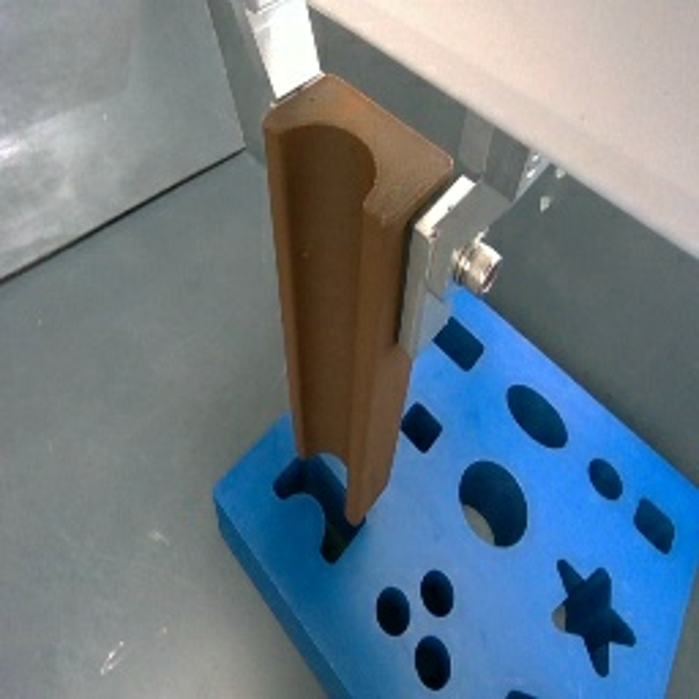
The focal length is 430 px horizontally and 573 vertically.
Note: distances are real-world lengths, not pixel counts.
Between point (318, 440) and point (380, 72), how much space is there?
0.852 ft

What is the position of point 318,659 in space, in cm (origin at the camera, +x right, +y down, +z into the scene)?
(-1.2, 12.2, 22.3)

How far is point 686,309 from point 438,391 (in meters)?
0.165

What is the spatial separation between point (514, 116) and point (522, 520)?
23.5cm

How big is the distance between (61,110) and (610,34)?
45.9 centimetres

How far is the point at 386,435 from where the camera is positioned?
0.575ft

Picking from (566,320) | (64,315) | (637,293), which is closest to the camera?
(637,293)

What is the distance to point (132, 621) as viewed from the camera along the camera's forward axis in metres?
0.252

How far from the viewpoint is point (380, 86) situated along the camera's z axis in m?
0.366

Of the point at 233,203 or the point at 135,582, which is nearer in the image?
the point at 135,582

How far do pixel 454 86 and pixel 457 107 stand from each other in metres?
0.279

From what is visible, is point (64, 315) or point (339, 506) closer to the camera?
point (339, 506)

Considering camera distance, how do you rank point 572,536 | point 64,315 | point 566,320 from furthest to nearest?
point 64,315
point 566,320
point 572,536

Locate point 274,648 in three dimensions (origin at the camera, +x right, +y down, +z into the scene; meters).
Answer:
(-0.040, 0.134, 0.253)

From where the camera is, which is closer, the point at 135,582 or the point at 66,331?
the point at 135,582

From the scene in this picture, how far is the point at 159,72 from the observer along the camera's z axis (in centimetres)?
43.9

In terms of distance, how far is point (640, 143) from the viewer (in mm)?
62

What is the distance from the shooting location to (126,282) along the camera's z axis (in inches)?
14.94

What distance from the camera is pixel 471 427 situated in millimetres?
286

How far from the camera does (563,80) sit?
2.60 inches

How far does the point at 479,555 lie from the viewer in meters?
0.243

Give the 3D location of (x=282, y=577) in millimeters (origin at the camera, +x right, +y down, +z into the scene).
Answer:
(-31, 91, 226)

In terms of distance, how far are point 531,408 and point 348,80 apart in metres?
0.264
